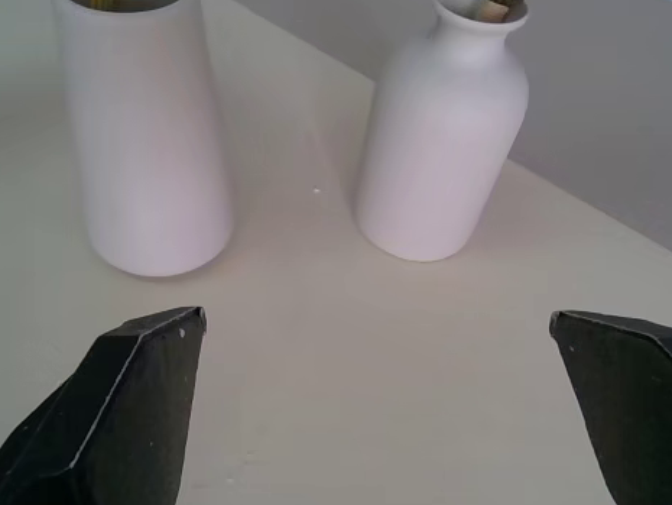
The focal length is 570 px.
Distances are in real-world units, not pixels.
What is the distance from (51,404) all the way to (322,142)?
354mm

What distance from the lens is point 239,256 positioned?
0.329m

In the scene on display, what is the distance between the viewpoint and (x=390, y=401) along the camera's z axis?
0.282 meters

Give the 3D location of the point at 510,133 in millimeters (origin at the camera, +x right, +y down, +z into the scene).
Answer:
(89, -60, 292)

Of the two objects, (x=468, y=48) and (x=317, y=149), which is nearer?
(x=468, y=48)

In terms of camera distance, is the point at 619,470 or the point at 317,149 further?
the point at 317,149

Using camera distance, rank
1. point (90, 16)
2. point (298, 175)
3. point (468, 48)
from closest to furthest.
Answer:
point (90, 16) < point (468, 48) < point (298, 175)

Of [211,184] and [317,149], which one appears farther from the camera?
[317,149]

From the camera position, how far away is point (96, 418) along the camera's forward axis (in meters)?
0.063

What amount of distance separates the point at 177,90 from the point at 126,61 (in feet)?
0.074

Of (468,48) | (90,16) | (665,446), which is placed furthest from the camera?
(468,48)

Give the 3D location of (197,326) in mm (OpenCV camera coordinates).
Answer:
(-24, 13, 100)

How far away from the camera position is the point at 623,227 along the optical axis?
39.6 centimetres

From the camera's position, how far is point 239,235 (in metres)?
0.339

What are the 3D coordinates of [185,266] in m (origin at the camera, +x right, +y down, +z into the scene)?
(-0.080, 0.008, 0.305)

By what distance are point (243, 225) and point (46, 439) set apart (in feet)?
0.947

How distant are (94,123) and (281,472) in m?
0.173

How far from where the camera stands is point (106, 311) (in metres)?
0.290

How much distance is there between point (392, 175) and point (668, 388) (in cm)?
24.5

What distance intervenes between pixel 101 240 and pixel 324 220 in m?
0.131

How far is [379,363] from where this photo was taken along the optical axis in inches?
11.65

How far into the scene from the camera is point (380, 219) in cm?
33.2

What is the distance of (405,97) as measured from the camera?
0.281 metres
